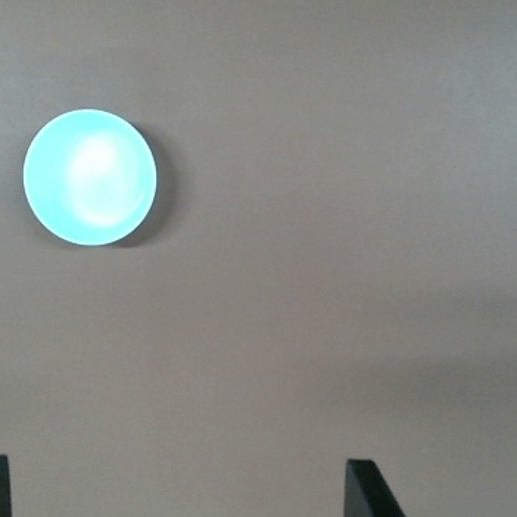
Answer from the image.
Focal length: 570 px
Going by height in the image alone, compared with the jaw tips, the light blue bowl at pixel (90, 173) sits higher.
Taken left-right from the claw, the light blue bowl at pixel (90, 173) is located 0.108 meters to the left.
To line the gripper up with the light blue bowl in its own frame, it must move 0.102 meters up.
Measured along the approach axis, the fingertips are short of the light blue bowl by 0.389 meters.
